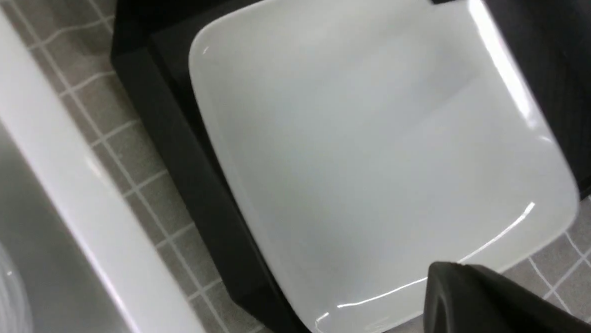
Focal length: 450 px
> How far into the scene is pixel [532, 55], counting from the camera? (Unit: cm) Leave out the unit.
42.6
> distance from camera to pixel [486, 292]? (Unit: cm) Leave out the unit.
9.8
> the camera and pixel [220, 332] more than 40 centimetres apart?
no
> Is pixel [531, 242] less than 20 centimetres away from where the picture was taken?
no
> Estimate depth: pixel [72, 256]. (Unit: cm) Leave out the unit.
27.2
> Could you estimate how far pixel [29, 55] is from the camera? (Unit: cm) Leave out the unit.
16.2
